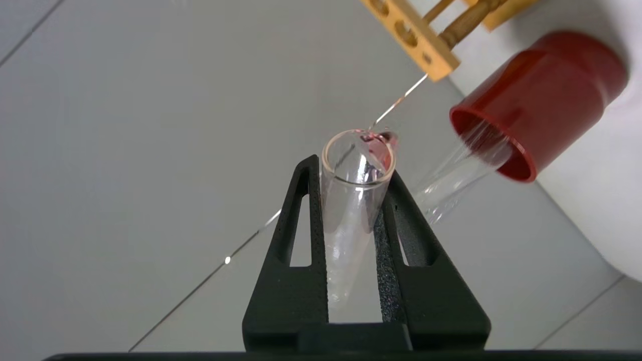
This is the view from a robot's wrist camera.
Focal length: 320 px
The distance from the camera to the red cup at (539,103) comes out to 21.5 cm.
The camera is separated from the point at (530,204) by 45.6 cm.
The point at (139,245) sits 46.8 cm from the camera.
